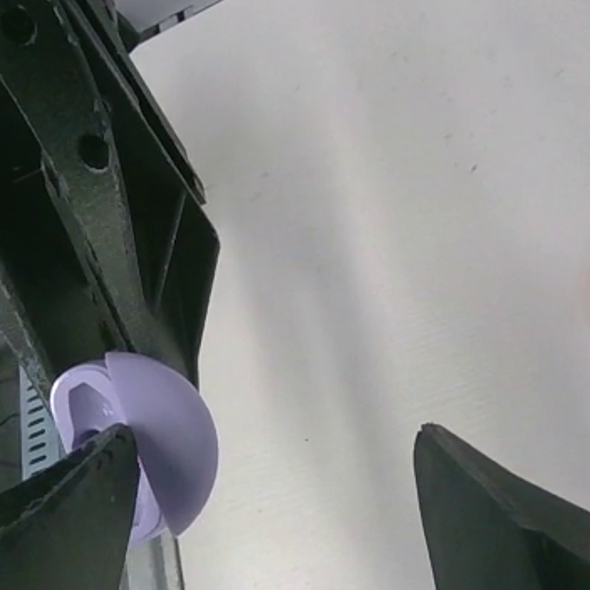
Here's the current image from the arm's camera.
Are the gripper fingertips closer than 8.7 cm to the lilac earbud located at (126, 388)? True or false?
True.

